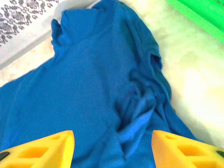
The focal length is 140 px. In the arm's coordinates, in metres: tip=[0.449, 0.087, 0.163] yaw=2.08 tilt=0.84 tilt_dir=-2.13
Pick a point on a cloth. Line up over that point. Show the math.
Cloth: pixel (80, 87)
Going straight down, the gripper lands at: (154, 129)
Error right in the picture ~ -0.148 m
Error up in the picture ~ 0.083 m
Picture right, in the arm's axes = (cos(yaw), sin(yaw)) = (cos(2.08), sin(2.08)) = (-0.487, 0.873)
Picture up, in the arm's axes = (-sin(yaw), cos(yaw)) = (-0.873, -0.487)
Move = error right * picture right + error up * picture up = -0.148 * (-0.487, 0.873) + 0.083 * (-0.873, -0.487) = (0.000, -0.170) m
Goal = tip + move = (0.449, 0.087) + (0.000, -0.170) = (0.449, -0.083) m
Length of the move = sqrt(0.000**2 + (-0.170)**2) = 0.170 m
Lined up before moving (within 0.02 m)? 0.170 >= 0.02, so no
